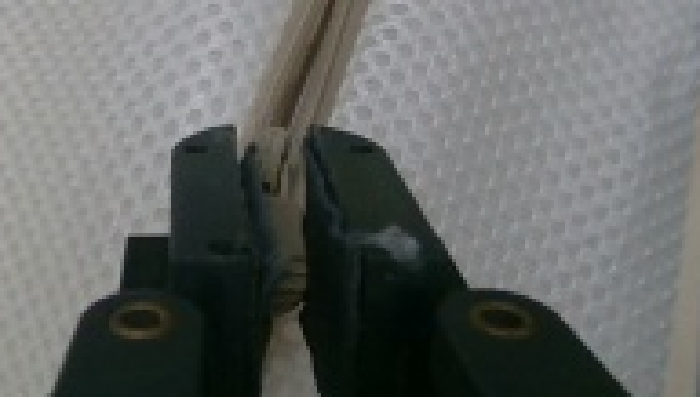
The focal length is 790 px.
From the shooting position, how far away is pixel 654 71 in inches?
6.59

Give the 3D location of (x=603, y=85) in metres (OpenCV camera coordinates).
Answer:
(0.048, -0.022, 0.162)

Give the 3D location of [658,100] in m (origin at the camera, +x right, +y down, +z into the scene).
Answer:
(0.059, -0.020, 0.166)

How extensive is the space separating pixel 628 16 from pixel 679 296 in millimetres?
57

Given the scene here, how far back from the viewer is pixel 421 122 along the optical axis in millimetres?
134

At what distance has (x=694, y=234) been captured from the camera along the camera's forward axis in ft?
0.52

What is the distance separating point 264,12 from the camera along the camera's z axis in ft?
0.46

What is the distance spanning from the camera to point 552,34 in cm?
16.1

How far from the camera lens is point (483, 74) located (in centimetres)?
14.8

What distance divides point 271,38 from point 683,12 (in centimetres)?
8.9

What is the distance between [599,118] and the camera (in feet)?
0.53

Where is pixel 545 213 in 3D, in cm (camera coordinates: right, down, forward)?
(3.2, 0.2, 14.2)

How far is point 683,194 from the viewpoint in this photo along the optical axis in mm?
164

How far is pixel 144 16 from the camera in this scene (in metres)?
0.14
